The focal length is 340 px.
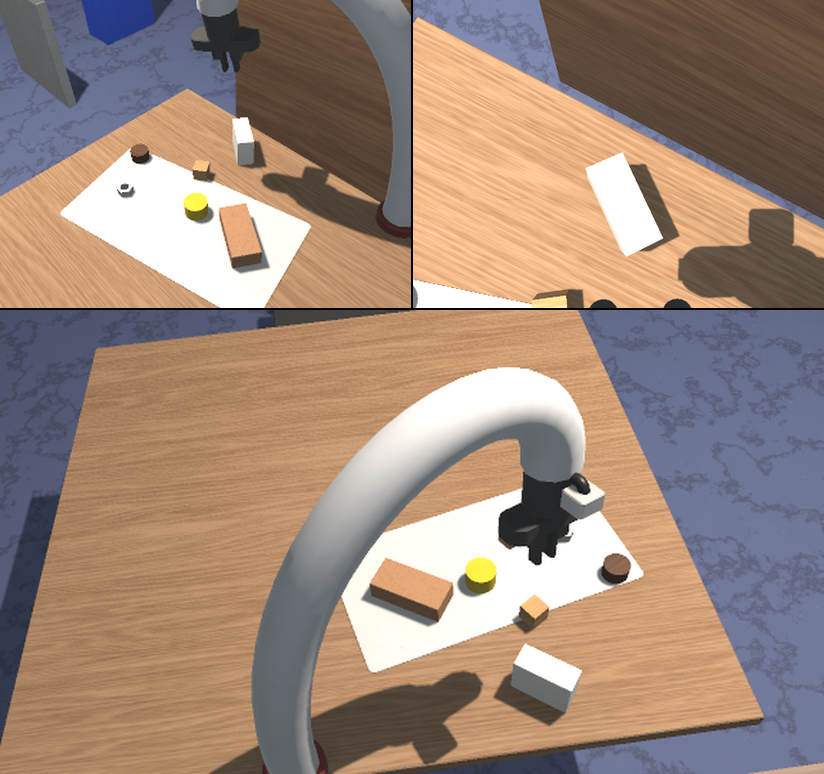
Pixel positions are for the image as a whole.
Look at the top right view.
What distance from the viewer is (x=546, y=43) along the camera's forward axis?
3.516ft

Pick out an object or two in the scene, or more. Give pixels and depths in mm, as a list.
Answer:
- box [623, 204]: 307 mm

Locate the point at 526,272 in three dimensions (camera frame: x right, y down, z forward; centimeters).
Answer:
(-9.8, 12.6, 35.7)

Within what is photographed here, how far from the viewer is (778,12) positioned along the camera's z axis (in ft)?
1.37

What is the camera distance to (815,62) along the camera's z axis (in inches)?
17.94

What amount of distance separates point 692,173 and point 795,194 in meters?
0.70

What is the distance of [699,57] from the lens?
583 millimetres

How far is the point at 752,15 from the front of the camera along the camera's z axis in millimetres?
443

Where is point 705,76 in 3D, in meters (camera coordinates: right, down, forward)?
(0.164, -0.144, 0.626)

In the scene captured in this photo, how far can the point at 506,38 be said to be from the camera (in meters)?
1.07

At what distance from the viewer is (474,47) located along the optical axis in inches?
15.97

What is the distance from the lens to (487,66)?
40.2 centimetres
